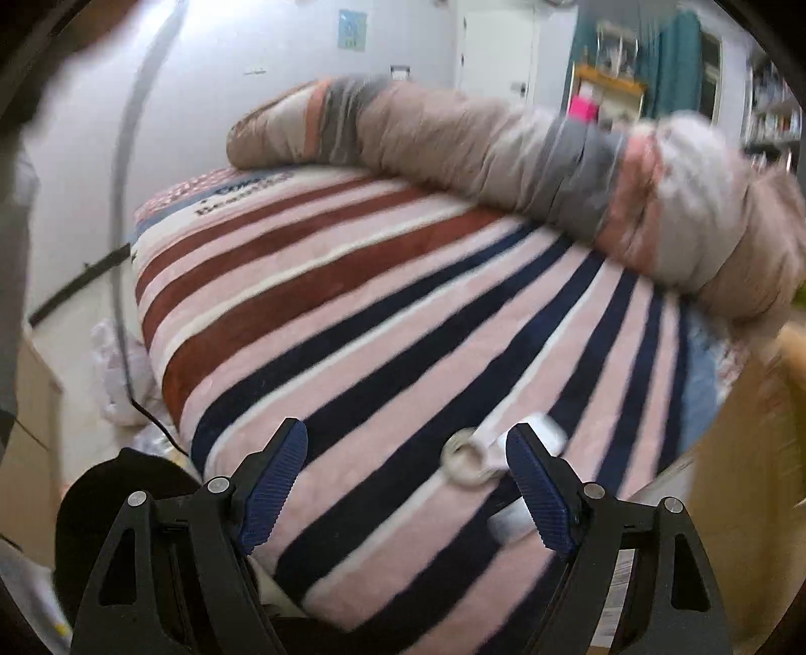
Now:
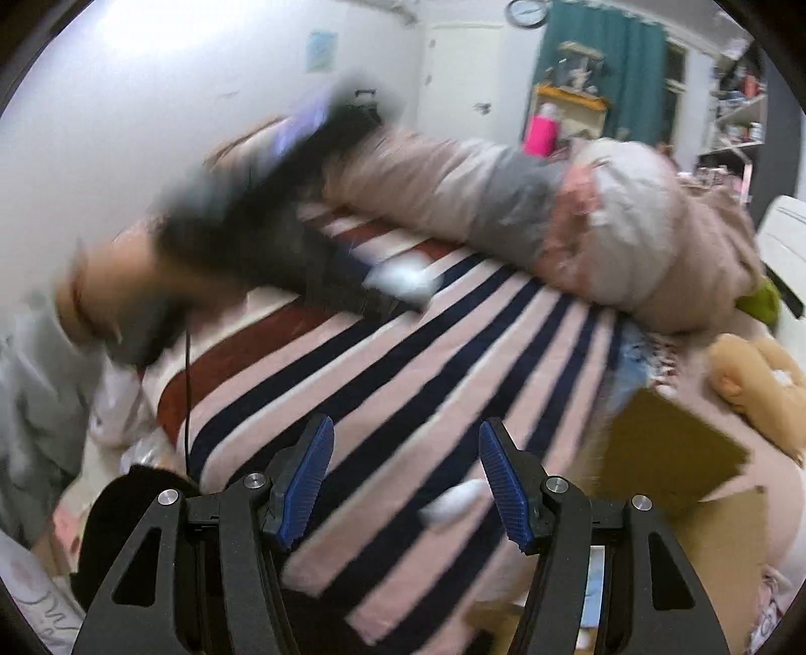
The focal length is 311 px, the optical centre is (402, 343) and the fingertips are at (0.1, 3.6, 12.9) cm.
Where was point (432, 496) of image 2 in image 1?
[507, 501]
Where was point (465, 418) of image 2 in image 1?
[544, 402]
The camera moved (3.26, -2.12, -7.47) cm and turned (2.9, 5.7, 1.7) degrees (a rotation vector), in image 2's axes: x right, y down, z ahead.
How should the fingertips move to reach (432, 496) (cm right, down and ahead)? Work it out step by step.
In image 1: (507, 501)
Lens distortion: too large to triangulate
Depth ≈ 27.3 cm
Right of the camera ≈ 2.9 cm
Down from the camera ≈ 14.7 cm
From the fingertips = (right, down, depth) − fingertips = (2.9, 14.7, 27.3) − (0.1, 3.6, 12.9) = (2.8, 11.1, 14.4) cm
Between the fingers? no
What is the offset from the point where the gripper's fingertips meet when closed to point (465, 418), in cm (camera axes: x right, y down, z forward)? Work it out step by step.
In image 1: (544, 402)
Lens distortion: too large to triangulate
Depth ≈ 34.8 cm
Right of the camera ≈ 7.3 cm
Down from the camera ≈ 8.7 cm
From the fingertips = (right, down, depth) − fingertips = (7.3, 8.7, 34.8) − (0.1, 3.6, 12.9) = (7.2, 5.1, 21.9) cm
Between the fingers? no
